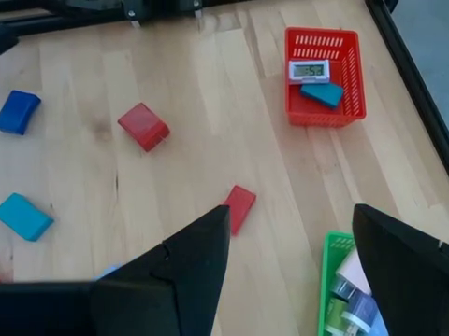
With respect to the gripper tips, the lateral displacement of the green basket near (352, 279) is 8.8 cm right.
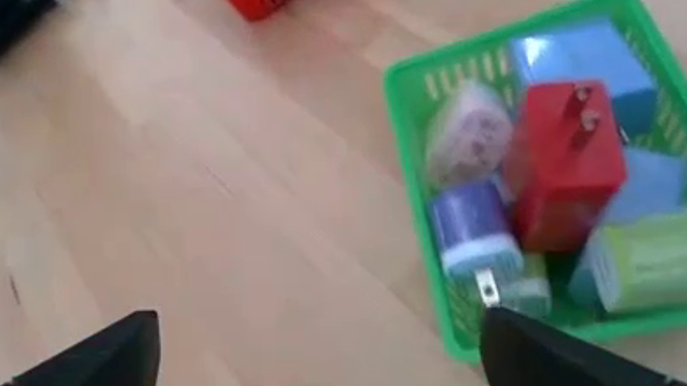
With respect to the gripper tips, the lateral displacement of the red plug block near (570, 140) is 9.2 cm right.
